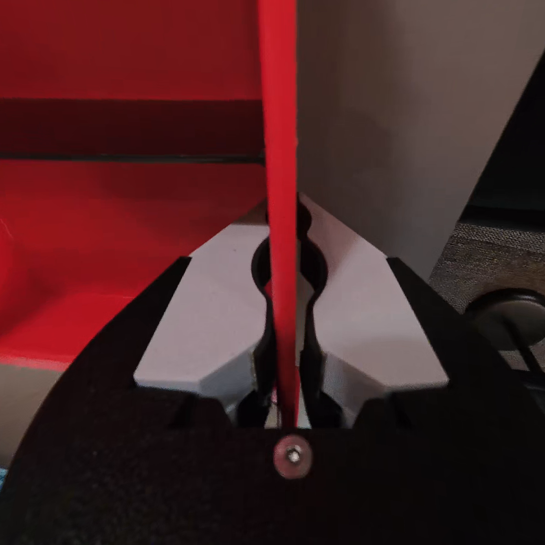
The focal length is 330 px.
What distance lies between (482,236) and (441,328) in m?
0.932

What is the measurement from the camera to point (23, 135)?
0.121 m

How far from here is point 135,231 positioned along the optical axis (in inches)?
7.47

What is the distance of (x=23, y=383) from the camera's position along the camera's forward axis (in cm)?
34.7

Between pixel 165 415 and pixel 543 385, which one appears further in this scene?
pixel 543 385

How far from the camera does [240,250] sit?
9.9cm

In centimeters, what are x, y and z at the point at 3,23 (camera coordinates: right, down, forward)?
(-11.4, -10.6, 13.1)

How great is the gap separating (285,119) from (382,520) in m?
0.065

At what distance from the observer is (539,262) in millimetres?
852

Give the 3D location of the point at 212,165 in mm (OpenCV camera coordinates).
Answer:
(-29, -54, 155)

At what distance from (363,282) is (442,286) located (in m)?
1.010

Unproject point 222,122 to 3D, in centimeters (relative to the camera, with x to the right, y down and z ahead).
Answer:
(-1.9, -5.7, 11.8)

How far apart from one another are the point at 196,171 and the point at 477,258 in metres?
0.948

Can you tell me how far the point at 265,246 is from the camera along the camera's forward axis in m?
0.101

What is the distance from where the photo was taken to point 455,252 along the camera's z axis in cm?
88.9

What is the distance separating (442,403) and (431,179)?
0.115 m

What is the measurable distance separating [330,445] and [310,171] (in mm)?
127

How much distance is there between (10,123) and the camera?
0.130m

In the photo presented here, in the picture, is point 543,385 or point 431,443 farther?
point 543,385

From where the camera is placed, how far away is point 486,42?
0.354 feet
